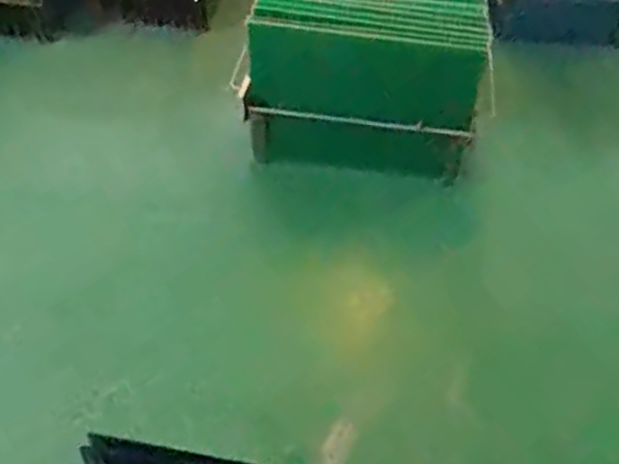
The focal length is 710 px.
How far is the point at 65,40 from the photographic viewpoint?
7.380 feet

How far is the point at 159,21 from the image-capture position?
2.282 metres

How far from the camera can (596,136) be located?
2.346m

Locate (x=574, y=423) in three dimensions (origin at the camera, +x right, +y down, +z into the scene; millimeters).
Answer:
(692, 501, 1832)

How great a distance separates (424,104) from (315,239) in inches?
18.10

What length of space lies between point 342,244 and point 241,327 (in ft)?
1.119

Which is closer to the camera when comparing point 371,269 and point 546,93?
point 371,269

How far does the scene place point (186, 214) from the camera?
1.919 meters

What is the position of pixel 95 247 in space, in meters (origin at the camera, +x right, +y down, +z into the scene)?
(-0.547, 0.039, 1.848)

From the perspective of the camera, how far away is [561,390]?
187.9 centimetres

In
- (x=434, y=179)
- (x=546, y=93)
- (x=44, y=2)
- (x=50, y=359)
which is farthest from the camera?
(x=546, y=93)

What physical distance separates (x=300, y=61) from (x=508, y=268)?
833mm

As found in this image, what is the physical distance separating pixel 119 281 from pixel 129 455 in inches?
38.91

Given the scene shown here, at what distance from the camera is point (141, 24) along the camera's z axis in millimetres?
2263

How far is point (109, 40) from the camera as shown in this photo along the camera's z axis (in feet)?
7.368

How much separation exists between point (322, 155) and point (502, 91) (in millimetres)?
977

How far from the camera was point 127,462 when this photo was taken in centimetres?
88.9

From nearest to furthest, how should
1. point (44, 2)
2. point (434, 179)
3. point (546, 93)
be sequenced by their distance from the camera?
point (434, 179), point (44, 2), point (546, 93)

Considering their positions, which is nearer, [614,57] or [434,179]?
[434,179]

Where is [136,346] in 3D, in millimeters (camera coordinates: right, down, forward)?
(-424, 281, 1775)

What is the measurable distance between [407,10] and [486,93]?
0.292 metres

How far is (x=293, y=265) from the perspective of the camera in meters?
1.889

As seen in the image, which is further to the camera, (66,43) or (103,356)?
(66,43)
